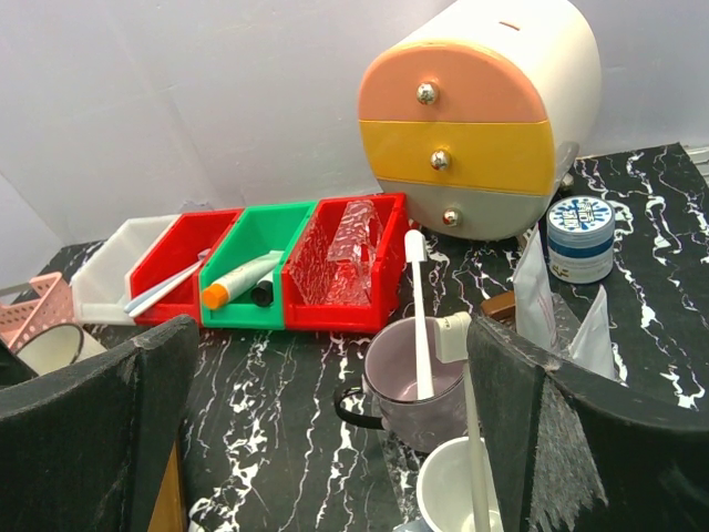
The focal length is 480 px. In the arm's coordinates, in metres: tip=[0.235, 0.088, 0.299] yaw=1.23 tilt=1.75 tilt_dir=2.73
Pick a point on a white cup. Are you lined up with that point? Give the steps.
White cup: at (452, 486)
Going straight down, the gripper lands: below the picture
Error right in the picture ≈ 0.007 m
Error up in the picture ≈ 0.048 m
Picture right, in the arm's axes = (cos(yaw), sin(yaw)) = (cos(1.23), sin(1.23)) = (0.334, 0.942)
Picture up, in the arm's axes = (-sin(yaw), cos(yaw)) = (-0.942, 0.334)
Move = error right × picture right + error up × picture up = 0.007 × (0.334, 0.942) + 0.048 × (-0.942, 0.334) = (-0.043, 0.023) m
Target = tip + move = (0.235, 0.088) + (-0.043, 0.023) = (0.192, 0.111) m
Distance to move = √((-0.043)² + 0.023²) = 0.049 m
Lined up (within 0.02 m)? 0.049 ≥ 0.02, so no
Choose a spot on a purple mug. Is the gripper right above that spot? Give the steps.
Purple mug: at (406, 388)
Going straight down, the gripper lands: below the picture
Error right in the picture ≈ -0.024 m
Error up in the picture ≈ 0.167 m
Picture right, in the arm's axes = (cos(yaw), sin(yaw)) = (cos(1.23), sin(1.23)) = (0.334, 0.942)
Picture up, in the arm's axes = (-sin(yaw), cos(yaw)) = (-0.942, 0.334)
Move = error right × picture right + error up × picture up = -0.024 × (0.334, 0.942) + 0.167 × (-0.942, 0.334) = (-0.165, 0.033) m
Target = tip + move = (0.235, 0.088) + (-0.165, 0.033) = (0.070, 0.121) m
Distance to move = √((-0.165)² + 0.033²) = 0.168 m
Lined up (within 0.02 m)? 0.168 ≥ 0.02, so no
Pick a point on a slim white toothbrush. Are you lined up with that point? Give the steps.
Slim white toothbrush: at (420, 311)
Going straight down, the gripper lands: below the picture
Error right in the picture ≈ 0.008 m
Error up in the picture ≈ 0.193 m
Picture right, in the arm's axes = (cos(yaw), sin(yaw)) = (cos(1.23), sin(1.23)) = (0.334, 0.942)
Picture up, in the arm's axes = (-sin(yaw), cos(yaw)) = (-0.942, 0.334)
Move = error right × picture right + error up × picture up = 0.008 × (0.334, 0.942) + 0.193 × (-0.942, 0.334) = (-0.179, 0.072) m
Target = tip + move = (0.235, 0.088) + (-0.179, 0.072) = (0.056, 0.160) m
Distance to move = √((-0.179)² + 0.072²) = 0.193 m
Lined up (within 0.02 m)? 0.193 ≥ 0.02, so no
